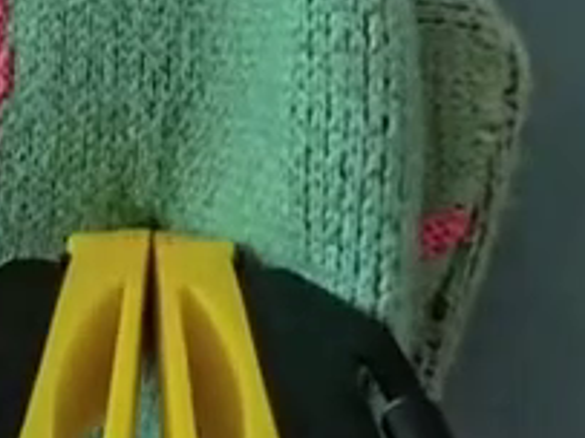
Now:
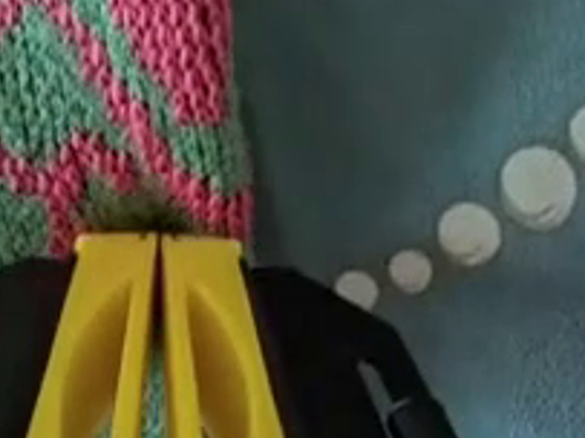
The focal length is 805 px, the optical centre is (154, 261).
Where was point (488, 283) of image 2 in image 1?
out of view
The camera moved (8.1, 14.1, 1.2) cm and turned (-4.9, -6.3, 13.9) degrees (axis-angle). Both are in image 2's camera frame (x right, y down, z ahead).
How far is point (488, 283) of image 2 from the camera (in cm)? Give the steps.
In image 1: out of view, so can't triangulate
Estimated depth: about 21.2 cm
